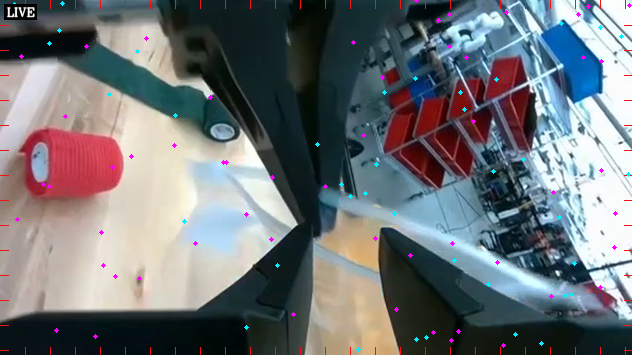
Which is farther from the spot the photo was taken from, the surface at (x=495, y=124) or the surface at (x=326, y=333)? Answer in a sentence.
Of the surface at (x=495, y=124) and the surface at (x=326, y=333), the more distant from the viewpoint is the surface at (x=495, y=124).
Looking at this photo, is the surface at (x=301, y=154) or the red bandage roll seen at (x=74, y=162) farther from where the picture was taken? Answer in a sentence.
Of the two, the surface at (x=301, y=154) and the red bandage roll seen at (x=74, y=162), the farther is the red bandage roll seen at (x=74, y=162).
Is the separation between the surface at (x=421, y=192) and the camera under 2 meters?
no
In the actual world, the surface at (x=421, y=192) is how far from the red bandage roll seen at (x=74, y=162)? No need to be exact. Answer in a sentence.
The Euclidean distance from the surface at (x=421, y=192) to the red bandage roll seen at (x=74, y=162) measures 4.3 meters.
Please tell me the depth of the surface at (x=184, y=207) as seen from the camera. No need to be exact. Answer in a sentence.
The distance from the camera to the surface at (x=184, y=207) is 0.4 meters.
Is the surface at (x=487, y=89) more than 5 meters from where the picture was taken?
no
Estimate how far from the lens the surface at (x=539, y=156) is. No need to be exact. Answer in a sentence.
Measured from the camera, the surface at (x=539, y=156) is 3.9 meters away.
